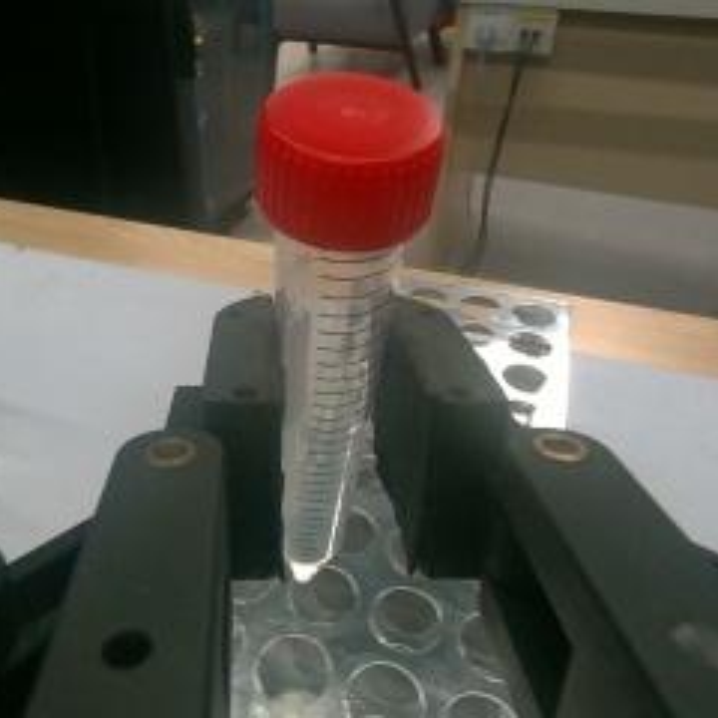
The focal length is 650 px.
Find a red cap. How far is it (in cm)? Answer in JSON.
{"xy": [348, 142], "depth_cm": 6.8}
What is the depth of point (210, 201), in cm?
176.9
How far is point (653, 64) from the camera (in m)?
1.245
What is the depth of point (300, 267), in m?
0.080
